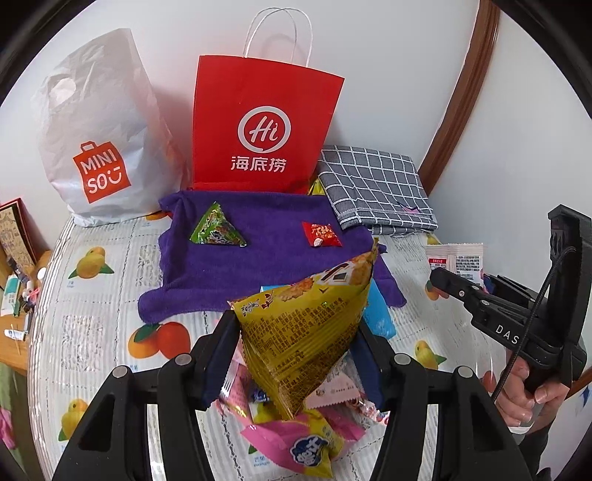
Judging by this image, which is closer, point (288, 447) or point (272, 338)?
point (272, 338)

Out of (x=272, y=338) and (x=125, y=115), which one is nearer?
(x=272, y=338)

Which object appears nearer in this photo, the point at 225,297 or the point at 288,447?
the point at 288,447

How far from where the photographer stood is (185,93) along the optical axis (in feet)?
1.046

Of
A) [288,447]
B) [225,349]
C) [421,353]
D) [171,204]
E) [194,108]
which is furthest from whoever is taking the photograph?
[171,204]

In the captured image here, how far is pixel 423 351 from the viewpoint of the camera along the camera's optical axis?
0.298m

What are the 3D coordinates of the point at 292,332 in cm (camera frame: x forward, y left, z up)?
(8.8, 0.0, -3.0)

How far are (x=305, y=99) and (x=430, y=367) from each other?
1.515 ft

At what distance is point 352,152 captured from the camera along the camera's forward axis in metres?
0.504

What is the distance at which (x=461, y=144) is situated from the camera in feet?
1.653

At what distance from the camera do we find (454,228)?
23.55 inches

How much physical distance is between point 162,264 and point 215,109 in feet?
0.758

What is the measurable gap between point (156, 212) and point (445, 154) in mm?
813

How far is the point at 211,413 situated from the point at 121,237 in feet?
0.992

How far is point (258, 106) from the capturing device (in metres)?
0.282

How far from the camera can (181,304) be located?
0.795ft

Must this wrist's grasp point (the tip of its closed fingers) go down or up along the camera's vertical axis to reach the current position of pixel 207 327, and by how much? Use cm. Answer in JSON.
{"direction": "down", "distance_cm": 5.1}

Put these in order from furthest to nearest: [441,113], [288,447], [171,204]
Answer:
[441,113], [171,204], [288,447]

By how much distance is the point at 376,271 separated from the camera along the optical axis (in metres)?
0.353

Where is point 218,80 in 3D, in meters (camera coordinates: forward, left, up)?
(0.233, 0.102, 0.245)

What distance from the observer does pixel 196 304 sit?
25.1 centimetres

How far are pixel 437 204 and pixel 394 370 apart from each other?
0.777 m

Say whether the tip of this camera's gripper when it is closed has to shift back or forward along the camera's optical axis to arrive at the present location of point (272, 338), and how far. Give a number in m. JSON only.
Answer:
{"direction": "back", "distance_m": 0.039}

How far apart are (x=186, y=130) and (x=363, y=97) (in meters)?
0.408

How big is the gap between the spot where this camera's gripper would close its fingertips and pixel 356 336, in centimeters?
4.7

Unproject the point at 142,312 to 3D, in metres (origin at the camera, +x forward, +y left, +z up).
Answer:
(0.226, 0.180, -0.067)

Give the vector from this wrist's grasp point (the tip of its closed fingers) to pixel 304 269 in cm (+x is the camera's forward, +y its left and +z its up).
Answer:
(21.8, -1.9, 1.6)
